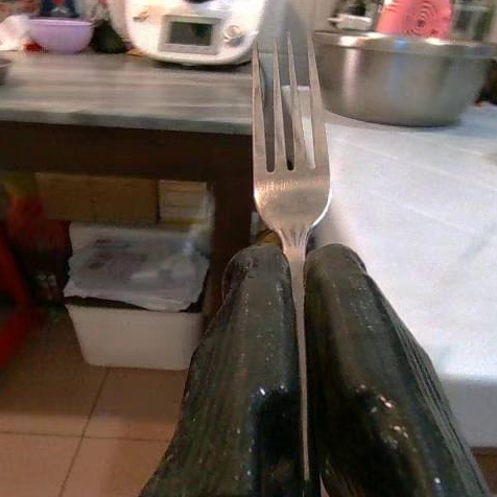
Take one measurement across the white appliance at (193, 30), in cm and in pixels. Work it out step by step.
Actual size ≈ 26.6 cm
Opposite edges: (127, 30), (259, 30)
Size in pixels = 259 - 127 = 132 px
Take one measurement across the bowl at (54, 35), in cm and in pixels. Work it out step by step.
Actual size ≈ 12.7 cm
Opposite edges: (31, 34), (91, 37)
Size in pixels = √((91 - 31)² + (37 - 34)²) = 60 px
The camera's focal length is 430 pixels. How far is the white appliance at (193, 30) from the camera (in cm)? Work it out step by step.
Depth = focal length · actual size / size in pixels = 430 · 26.6 / 132 = 86.7 cm
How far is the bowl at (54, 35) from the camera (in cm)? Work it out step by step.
Depth = focal length · actual size / size in pixels = 430 · 12.7 / 60 = 91.0 cm
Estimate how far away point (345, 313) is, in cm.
6.8
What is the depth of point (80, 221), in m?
1.138
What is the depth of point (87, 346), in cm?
105.6
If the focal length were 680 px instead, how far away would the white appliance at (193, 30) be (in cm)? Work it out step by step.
Depth = focal length · actual size / size in pixels = 680 · 26.6 / 132 = 137.0 cm
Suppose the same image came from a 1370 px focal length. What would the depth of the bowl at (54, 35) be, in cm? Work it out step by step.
Depth = focal length · actual size / size in pixels = 1370 · 12.7 / 60 = 290.0 cm
